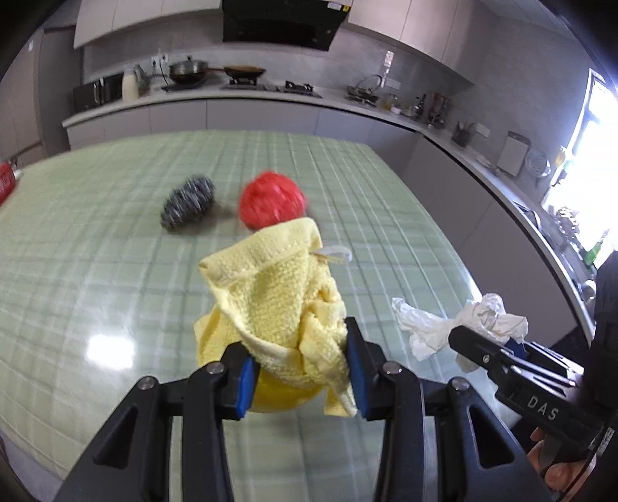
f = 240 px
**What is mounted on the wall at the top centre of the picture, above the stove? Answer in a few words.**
A black range hood

**How much greater is the camera distance to pixel (325, 219) than to pixel (109, 311) (centimetres)? Just the number.**
14.7

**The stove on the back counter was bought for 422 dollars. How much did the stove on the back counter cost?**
The stove cost 422 dollars.

**Along the optical axis, what's the offset from the crumpled yellow knitted cloth at (277, 305) to pixel (381, 153) (centimetres)? Just the number.**
160.4

**Find the real distance, not the image one, between the spot at (270, 203) and pixel (109, 311). In centimetres, please. Just the number.**
20.9

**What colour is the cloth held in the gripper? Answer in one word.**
Yellow

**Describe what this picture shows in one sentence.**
A gripper holds a crumpled cloth over a checked tabletop with a few scrunched-up items on it, in a kitchen with pans and a stove on the counter behind.

